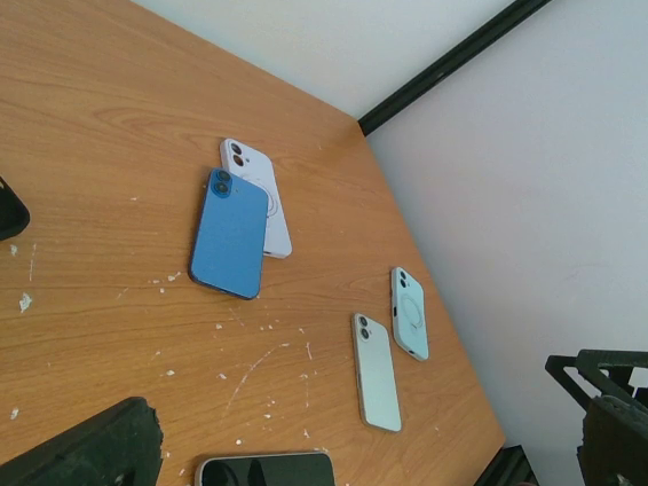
(1) the depth at the blue phone?
Solution: 437 millimetres
(2) Looking at the picture, what's the actual width of the blue phone?
Solution: 68 millimetres
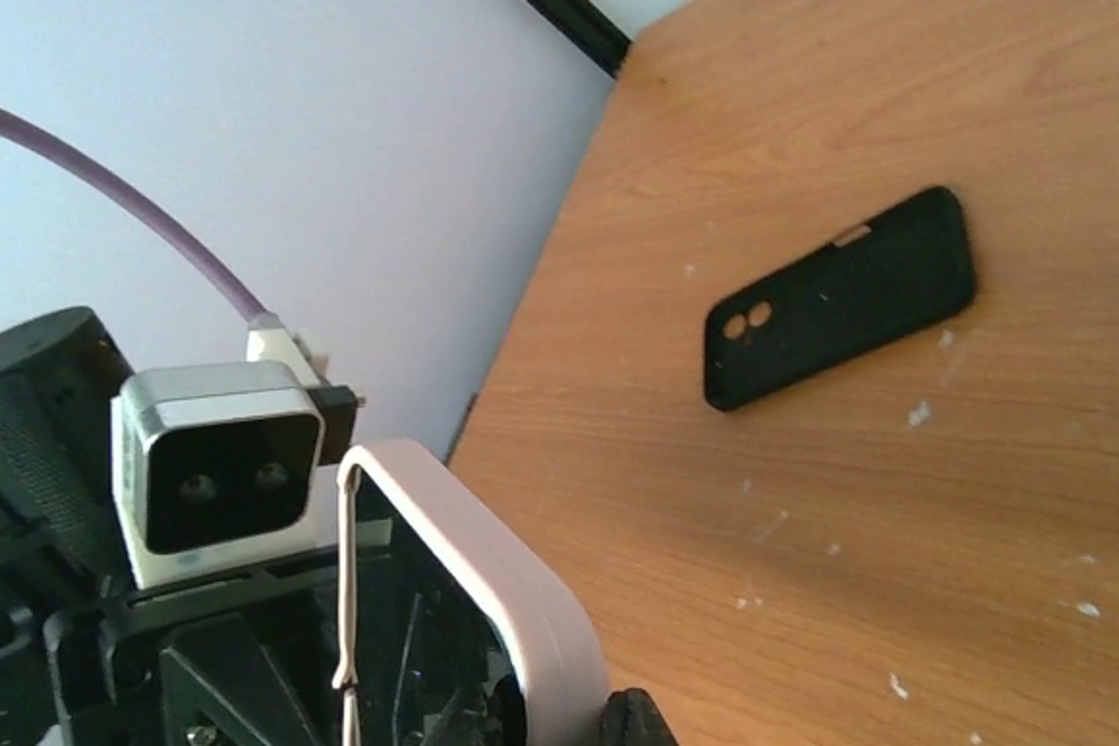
(3) the depth at the black rubbery phone case seen at (895, 275)?
Solution: 370 millimetres
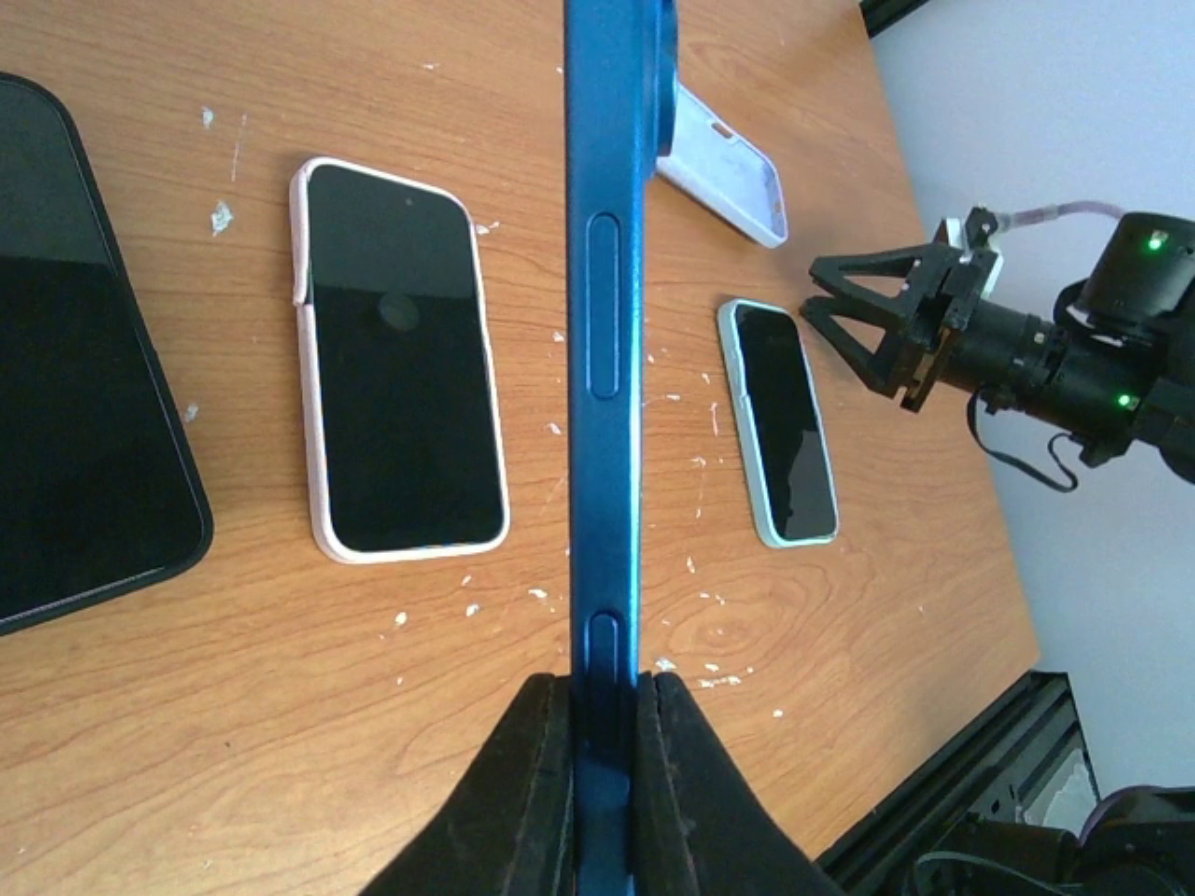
(4) the depth at the black phone seen at (400, 396)?
Solution: 268 millimetres
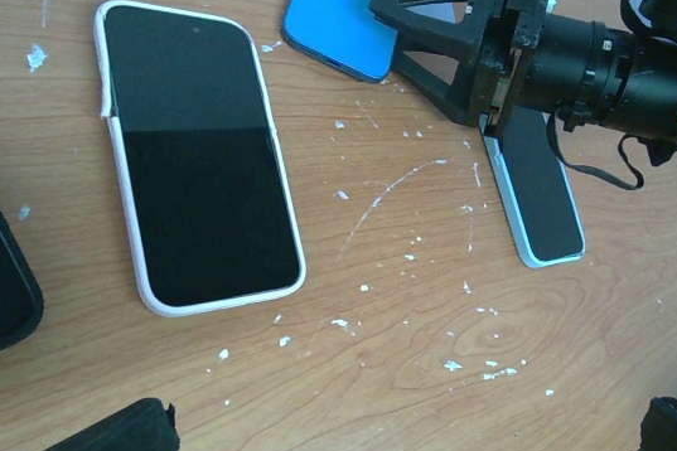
(5) the depth at the phone seen at (211, 222)?
Solution: 226 millimetres
